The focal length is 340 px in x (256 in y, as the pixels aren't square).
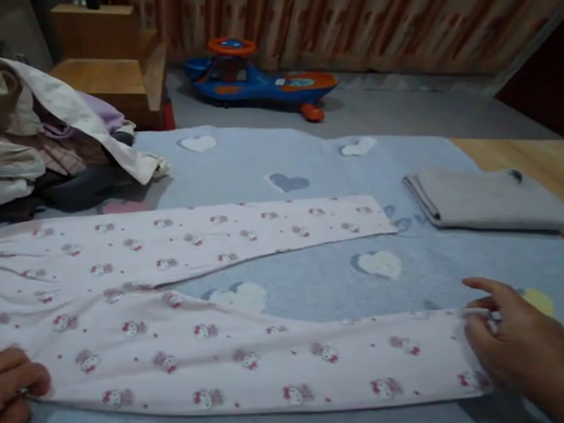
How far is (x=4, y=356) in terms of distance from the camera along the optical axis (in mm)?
257

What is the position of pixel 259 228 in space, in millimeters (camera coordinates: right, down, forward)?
(-37, 34, 504)

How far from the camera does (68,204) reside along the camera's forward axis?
0.47m

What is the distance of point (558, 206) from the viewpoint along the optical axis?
0.57 meters

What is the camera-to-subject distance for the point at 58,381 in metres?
0.28

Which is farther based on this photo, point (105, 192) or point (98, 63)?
point (98, 63)

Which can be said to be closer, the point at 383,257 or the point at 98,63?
the point at 383,257

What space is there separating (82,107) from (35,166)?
12.1 cm

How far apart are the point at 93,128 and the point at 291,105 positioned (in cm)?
164.2

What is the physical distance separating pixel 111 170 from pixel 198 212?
156 millimetres

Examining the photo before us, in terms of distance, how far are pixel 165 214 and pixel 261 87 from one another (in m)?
1.63

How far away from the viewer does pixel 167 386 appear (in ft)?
0.98

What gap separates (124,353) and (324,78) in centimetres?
193.2

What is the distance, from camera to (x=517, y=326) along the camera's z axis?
0.34 m

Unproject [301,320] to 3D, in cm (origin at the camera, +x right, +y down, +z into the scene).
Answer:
(1.9, 16.4, 39.3)

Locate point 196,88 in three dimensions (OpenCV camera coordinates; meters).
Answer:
(-0.501, -0.942, 1.906)

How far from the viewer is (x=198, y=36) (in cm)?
176.8

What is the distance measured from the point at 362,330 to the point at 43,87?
1.752 ft

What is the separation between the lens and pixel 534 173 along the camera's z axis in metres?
0.71

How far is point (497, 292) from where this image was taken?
0.37 meters
